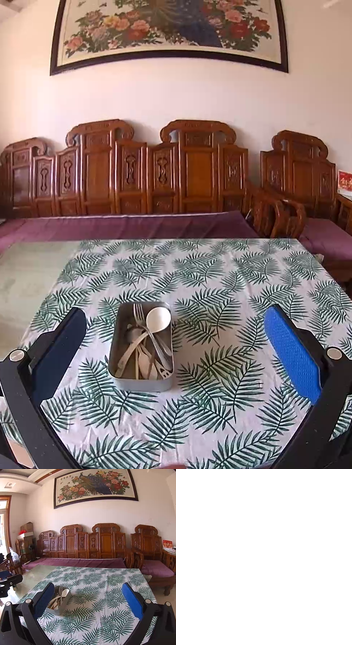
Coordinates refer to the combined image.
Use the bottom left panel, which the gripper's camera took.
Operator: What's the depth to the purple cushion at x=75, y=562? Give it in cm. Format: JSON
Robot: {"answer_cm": 140.3}
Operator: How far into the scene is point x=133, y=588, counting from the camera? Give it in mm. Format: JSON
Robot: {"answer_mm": 528}
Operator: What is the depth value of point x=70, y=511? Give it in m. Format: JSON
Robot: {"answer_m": 1.556}
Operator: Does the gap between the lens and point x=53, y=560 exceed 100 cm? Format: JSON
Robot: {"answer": true}
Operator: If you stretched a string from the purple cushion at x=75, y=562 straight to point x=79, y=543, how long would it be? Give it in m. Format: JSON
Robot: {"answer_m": 0.412}
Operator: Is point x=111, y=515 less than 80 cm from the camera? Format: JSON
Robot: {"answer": false}
